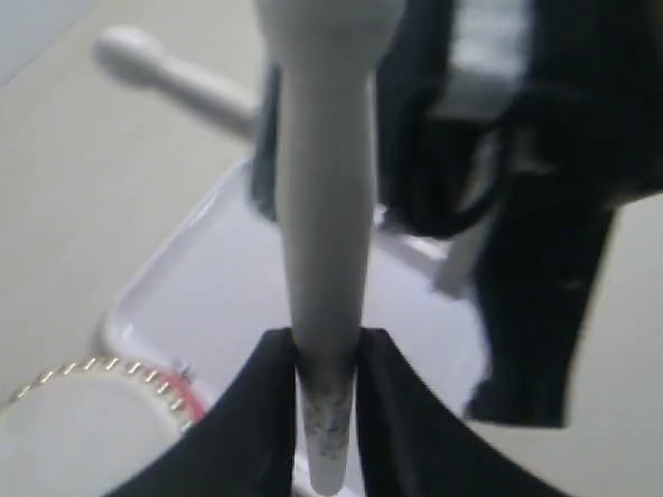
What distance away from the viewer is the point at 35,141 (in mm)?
481

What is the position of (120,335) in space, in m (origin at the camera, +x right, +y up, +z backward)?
(-0.157, -0.064, -0.413)

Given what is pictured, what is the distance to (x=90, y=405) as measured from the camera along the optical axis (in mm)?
287

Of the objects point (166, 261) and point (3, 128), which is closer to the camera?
point (166, 261)

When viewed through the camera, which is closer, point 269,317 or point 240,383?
point 240,383

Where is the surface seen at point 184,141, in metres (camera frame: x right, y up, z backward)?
(-0.132, 0.096, -0.489)

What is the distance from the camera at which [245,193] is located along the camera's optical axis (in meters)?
0.471

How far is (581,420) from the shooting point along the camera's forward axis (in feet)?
1.355

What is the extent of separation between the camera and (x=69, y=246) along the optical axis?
44.2cm

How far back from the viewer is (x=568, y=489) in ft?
1.291

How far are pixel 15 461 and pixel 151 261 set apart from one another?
0.623ft

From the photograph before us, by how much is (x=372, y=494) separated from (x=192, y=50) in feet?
1.692

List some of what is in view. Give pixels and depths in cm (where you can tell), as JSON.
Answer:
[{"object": "tray", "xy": [222, 270], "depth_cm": 43.9}, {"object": "stick", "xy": [323, 203]}]

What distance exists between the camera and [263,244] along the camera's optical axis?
0.451m

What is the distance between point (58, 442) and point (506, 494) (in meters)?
0.273

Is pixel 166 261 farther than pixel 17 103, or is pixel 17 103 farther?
pixel 17 103

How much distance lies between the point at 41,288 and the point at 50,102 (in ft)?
0.602

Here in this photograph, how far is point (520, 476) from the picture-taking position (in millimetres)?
68
